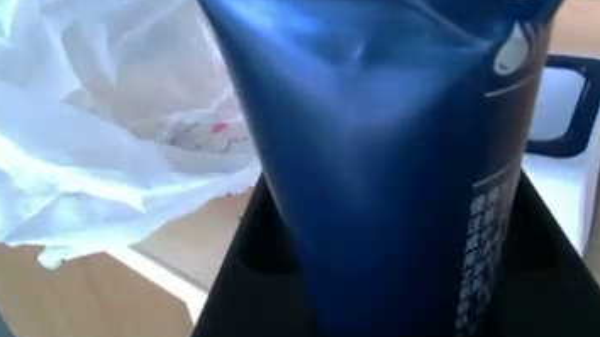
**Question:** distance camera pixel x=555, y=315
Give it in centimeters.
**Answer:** 7 centimeters.

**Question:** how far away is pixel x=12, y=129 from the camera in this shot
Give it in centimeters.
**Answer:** 35 centimeters.

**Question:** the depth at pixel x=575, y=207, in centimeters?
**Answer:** 25 centimeters.

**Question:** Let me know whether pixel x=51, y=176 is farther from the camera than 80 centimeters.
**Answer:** No.

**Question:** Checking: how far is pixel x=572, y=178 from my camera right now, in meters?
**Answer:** 0.24 meters.

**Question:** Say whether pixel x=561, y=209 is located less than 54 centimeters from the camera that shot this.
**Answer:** Yes.

